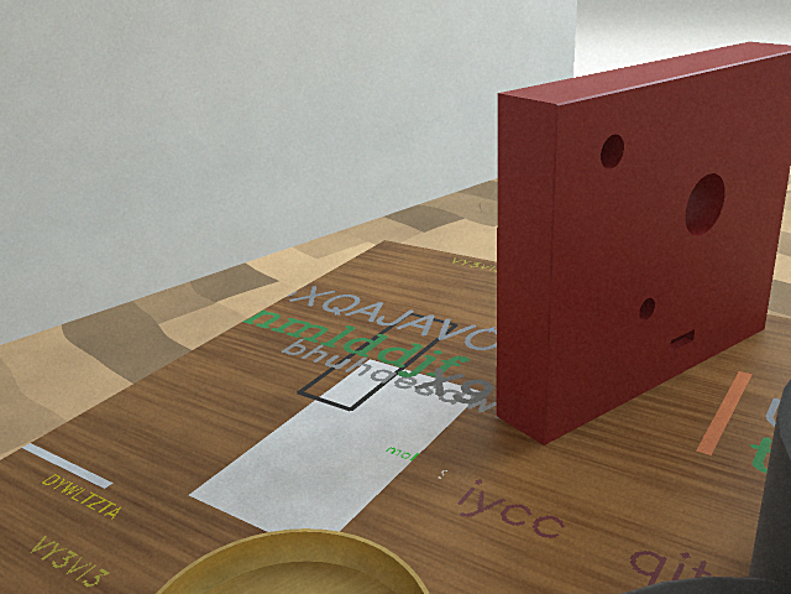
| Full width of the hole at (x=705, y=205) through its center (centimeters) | 2.1 |
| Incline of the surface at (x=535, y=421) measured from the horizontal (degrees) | 90 |
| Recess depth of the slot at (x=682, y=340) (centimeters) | 0.4 |
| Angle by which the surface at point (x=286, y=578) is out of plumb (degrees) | 90 |
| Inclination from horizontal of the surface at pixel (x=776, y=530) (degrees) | 90 |
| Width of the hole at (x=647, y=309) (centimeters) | 0.8 |
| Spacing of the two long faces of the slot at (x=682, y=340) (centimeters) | 0.5 |
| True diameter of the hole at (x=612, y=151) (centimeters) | 1.0 |
